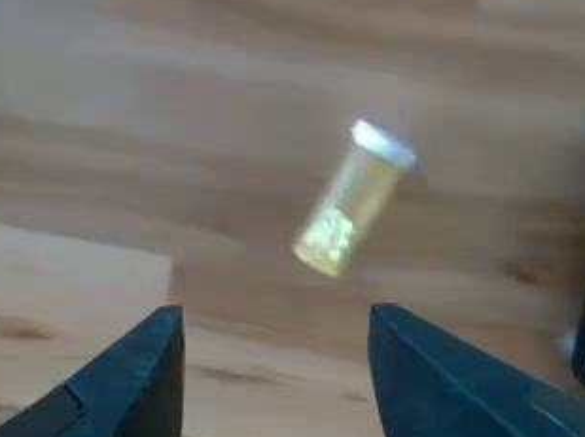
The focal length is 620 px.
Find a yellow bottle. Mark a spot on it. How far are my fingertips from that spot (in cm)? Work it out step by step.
Where the fingertips would meet: at (288, 328), depth: about 10.9 cm
Yellow bottle: at (381, 157), depth: about 27.8 cm
Forward = object depth - fingertip depth = 27.8 - 10.9 = 16.9 cm
Right of the fingertips: about 5.9 cm
Down from the fingertips: about -4.8 cm
Straight-line distance = sqrt(forward^2 + right^2 + down^2) = sqrt(16.9^2 + 5.9^2 + (-4.8)^2) = 18.5 cm
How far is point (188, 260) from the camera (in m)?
0.295
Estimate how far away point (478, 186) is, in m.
0.275
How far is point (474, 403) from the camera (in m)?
0.071
